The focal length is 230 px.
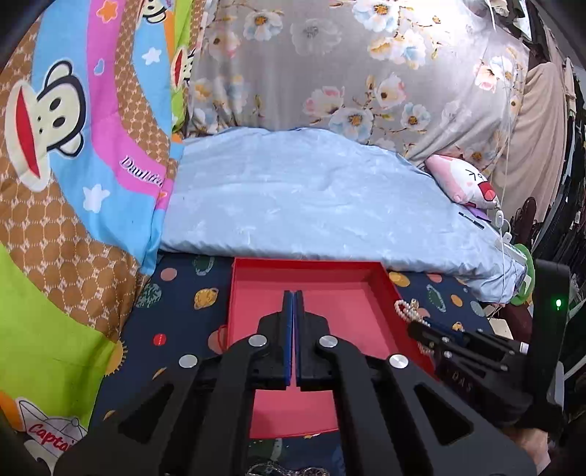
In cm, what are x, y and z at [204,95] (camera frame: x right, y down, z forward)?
(-41.2, -66.1, 83.1)

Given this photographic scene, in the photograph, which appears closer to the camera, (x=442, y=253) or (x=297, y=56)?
(x=442, y=253)

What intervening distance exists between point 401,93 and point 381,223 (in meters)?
0.79

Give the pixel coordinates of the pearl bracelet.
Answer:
[405, 308]

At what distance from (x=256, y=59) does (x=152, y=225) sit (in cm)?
86.1

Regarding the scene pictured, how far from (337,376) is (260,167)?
649 millimetres

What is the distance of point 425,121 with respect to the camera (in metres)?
0.90

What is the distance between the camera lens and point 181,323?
0.868ft

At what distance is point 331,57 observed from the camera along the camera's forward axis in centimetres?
73.5

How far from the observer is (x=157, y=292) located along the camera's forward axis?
11.67 inches

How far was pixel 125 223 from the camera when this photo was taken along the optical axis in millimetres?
289

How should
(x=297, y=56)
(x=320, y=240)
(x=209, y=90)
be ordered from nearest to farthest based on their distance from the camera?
(x=320, y=240) < (x=297, y=56) < (x=209, y=90)

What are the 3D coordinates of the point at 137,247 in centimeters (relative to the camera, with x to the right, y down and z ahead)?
(-23.4, 1.4, 27.9)

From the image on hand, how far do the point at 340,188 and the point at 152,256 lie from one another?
0.50 m

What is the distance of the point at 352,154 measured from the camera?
3.061 ft

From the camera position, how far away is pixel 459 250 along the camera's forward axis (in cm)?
48.5

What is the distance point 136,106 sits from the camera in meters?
0.39

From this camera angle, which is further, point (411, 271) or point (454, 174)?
point (454, 174)
